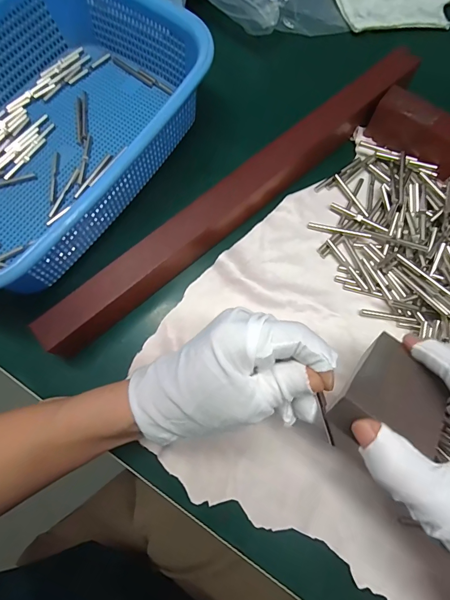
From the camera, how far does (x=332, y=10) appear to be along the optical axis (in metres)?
0.372

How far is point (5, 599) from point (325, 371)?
0.241 meters

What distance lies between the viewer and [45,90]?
1.125 ft

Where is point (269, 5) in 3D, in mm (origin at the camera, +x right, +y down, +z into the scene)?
(43, -289, 335)

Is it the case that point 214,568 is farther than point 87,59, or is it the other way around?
point 87,59

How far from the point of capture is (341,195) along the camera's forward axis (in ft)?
1.027

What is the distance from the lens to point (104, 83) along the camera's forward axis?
0.347m

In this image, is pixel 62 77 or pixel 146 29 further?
pixel 62 77

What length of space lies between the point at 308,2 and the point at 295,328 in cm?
39.5

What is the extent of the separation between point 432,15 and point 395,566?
508mm

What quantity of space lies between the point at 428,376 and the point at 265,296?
0.129 m

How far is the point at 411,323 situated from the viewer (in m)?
0.278

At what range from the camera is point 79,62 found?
353 millimetres

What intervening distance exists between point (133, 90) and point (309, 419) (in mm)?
349

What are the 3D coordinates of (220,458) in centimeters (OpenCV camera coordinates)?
(-0.4, 11.8, 25.5)

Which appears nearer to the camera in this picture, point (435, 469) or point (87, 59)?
point (435, 469)

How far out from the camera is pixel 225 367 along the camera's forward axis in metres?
0.179

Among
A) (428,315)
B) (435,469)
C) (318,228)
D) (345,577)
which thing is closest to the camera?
(435,469)

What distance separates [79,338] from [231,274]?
130 millimetres

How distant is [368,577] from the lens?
0.758 feet

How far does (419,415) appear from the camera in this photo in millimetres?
185

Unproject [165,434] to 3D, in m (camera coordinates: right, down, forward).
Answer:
(-0.035, 0.079, 0.200)

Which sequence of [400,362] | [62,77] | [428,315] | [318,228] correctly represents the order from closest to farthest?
[400,362], [428,315], [318,228], [62,77]
